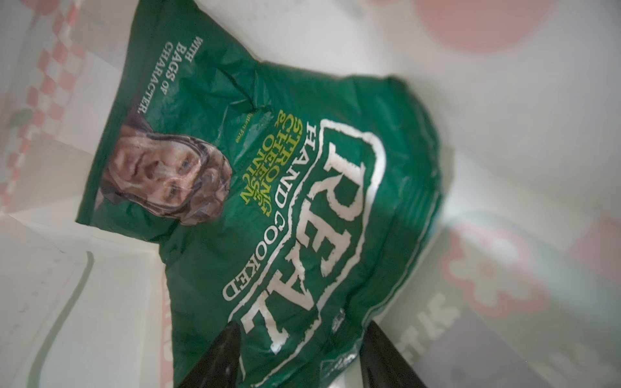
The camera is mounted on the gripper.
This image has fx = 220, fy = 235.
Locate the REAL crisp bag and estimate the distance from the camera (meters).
[268, 168], 0.13 metres
